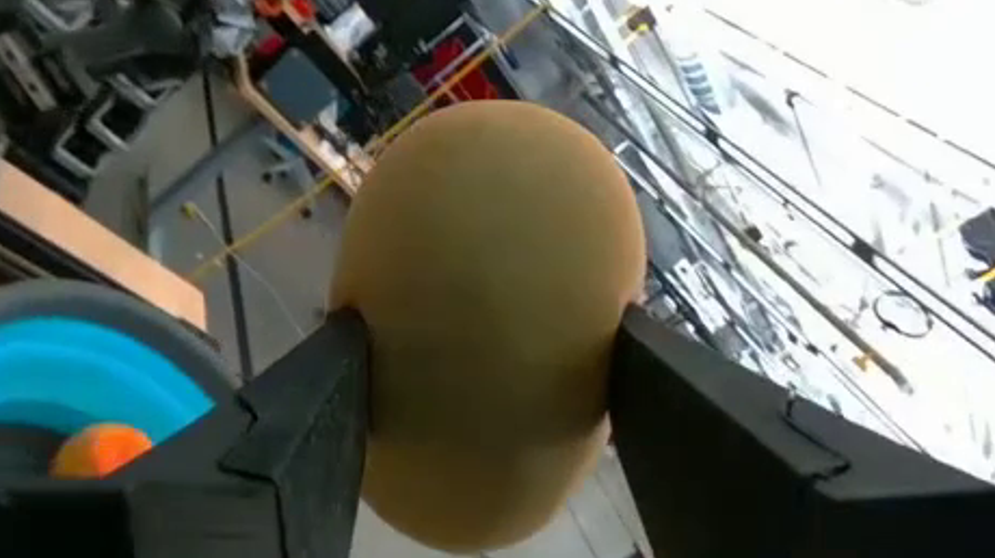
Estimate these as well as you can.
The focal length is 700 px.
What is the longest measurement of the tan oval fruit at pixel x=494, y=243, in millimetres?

Roughly 68 millimetres

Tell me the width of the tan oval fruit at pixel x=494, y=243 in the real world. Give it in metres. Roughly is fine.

Roughly 0.04 metres

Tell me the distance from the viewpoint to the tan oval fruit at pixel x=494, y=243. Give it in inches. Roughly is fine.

Roughly 4 inches

